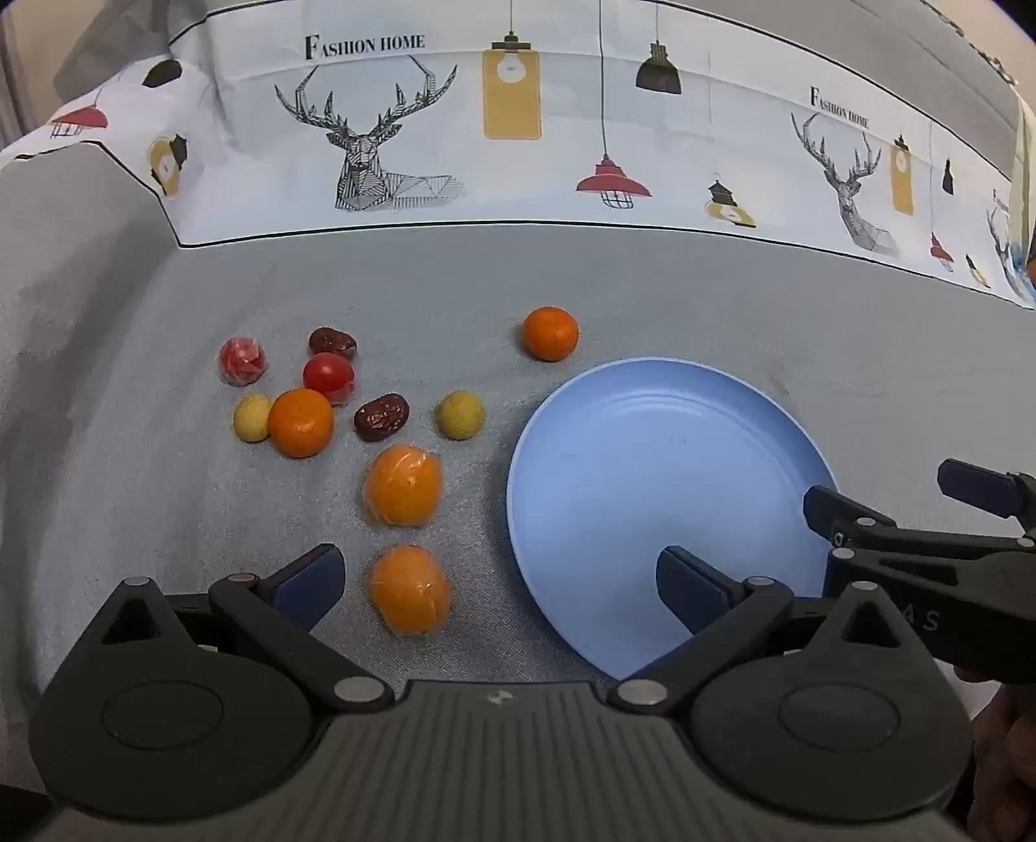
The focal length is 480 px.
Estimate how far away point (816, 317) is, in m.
0.37
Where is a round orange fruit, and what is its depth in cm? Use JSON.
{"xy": [300, 422], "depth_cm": 24.0}
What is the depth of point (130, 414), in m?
0.26
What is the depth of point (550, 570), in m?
0.22
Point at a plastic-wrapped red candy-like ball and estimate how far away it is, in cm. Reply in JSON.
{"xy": [243, 361], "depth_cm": 26.2}
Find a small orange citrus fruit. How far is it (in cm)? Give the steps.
Pixel: (405, 478)
Edge pixels: (391, 524), (416, 447)
Apparent size = sqrt((416 - 391)**2 + (524 - 447)**2) = 81 px
True size ~ 3.9 cm
Distance from the camera = focal length * true size / apparent size = 480 * 3.9 / 81 = 23.1 cm
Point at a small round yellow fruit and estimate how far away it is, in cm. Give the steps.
Pixel: (461, 413)
Edge pixels: (460, 390), (460, 440)
Apparent size = 440 - 390 = 50 px
True size ~ 2.7 cm
Distance from the camera = focal length * true size / apparent size = 480 * 2.7 / 50 = 25.9 cm
